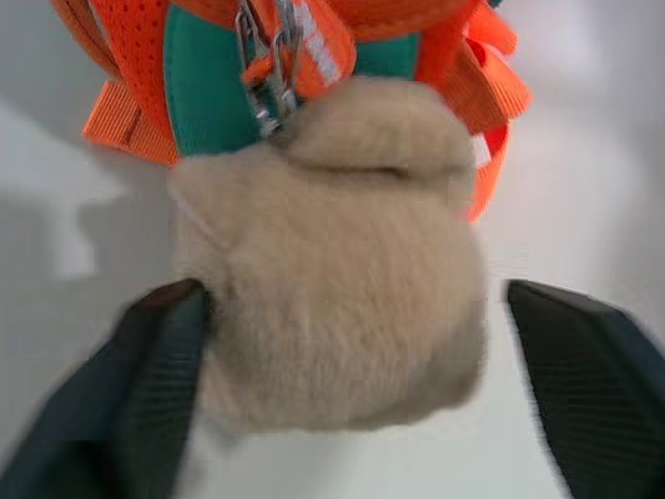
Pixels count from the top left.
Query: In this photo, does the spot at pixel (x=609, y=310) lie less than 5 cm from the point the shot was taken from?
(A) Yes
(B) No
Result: (B) No
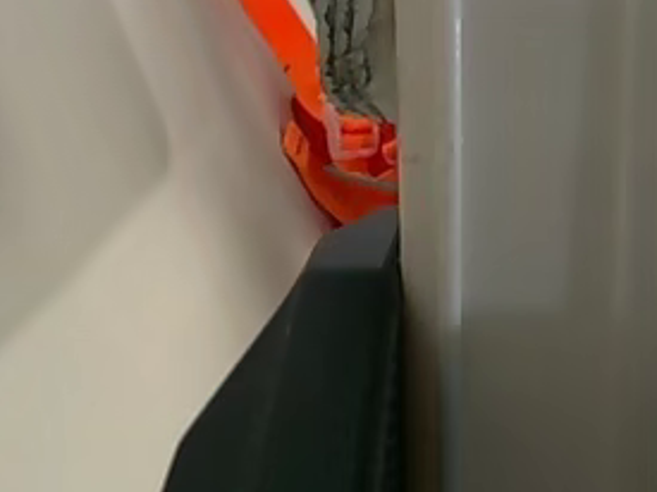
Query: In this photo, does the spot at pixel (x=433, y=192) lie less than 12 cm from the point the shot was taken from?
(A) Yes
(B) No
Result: (A) Yes
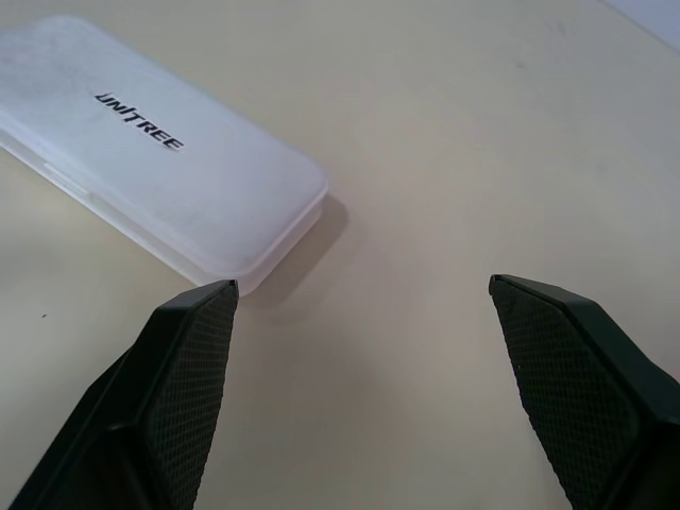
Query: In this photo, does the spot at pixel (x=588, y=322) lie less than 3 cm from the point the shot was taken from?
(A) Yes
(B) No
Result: (B) No
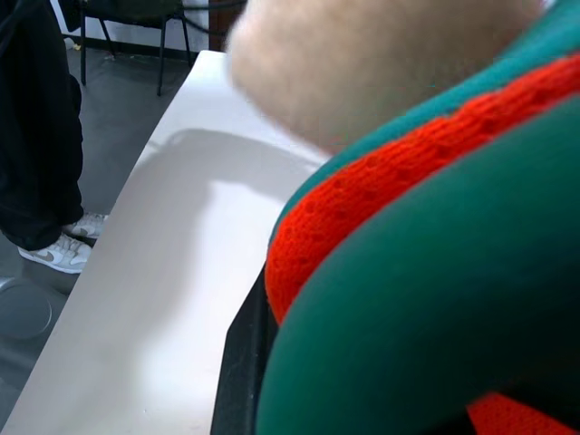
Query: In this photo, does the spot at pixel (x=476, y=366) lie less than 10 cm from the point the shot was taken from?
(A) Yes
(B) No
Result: (A) Yes
